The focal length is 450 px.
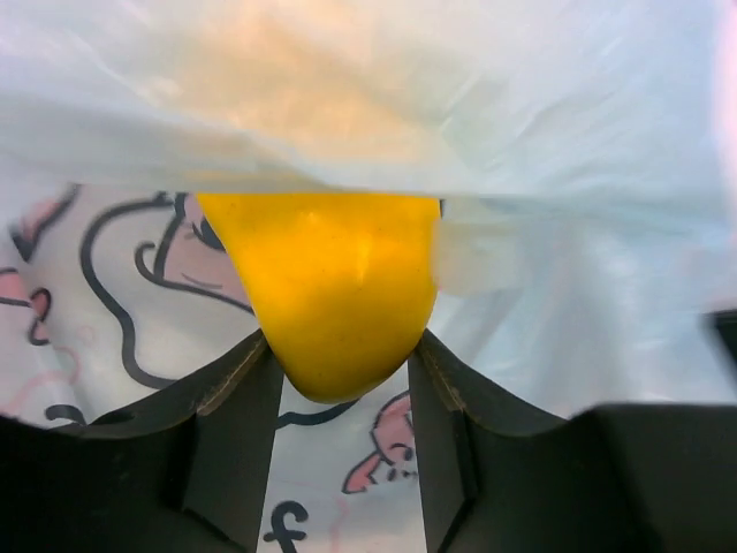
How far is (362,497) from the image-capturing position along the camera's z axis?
205 mm

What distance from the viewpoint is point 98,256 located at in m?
0.198

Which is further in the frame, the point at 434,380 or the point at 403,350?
the point at 403,350

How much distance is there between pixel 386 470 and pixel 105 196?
0.593 ft

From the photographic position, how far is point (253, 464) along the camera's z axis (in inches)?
4.33

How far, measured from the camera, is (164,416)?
2.94 inches

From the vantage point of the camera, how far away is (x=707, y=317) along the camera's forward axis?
6.29 inches

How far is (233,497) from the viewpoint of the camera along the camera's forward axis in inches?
3.66

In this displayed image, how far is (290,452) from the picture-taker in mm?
201

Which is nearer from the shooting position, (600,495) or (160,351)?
(600,495)

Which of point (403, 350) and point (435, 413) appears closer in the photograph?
point (435, 413)

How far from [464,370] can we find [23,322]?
186mm

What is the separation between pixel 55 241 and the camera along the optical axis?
195 millimetres

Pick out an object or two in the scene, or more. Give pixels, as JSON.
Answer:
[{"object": "bag", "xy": [553, 105]}, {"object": "yellow fake fruit", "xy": [333, 288]}]

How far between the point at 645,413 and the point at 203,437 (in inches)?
2.62

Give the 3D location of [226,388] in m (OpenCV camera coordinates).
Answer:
(-0.028, 0.021, 0.091)

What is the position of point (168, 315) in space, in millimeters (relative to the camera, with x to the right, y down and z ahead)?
(-87, 14, 201)

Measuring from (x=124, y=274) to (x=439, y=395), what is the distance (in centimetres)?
16.7
